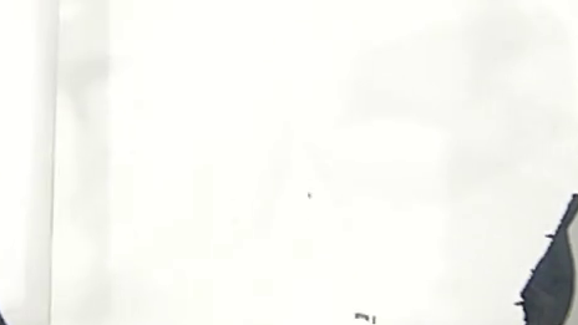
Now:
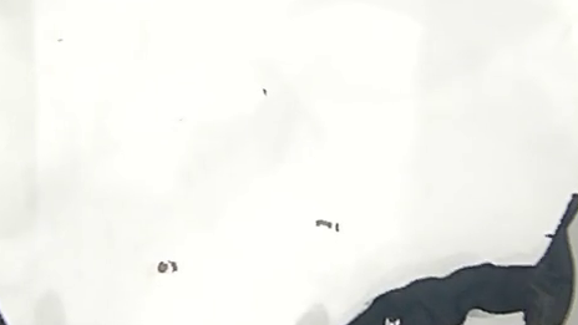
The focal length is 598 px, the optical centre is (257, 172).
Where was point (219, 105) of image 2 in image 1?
[270, 207]
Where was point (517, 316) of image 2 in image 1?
out of view
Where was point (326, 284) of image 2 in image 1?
out of view
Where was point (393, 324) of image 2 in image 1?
out of view
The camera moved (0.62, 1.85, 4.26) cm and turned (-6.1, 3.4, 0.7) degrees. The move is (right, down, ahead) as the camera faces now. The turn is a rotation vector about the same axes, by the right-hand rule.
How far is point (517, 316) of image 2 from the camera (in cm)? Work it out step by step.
Match in image 1: out of view, so can't triangulate
Estimated depth ≈ 29.3 cm
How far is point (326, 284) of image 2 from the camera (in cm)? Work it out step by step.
Match in image 1: out of view, so can't triangulate
Estimated depth ≈ 28.8 cm
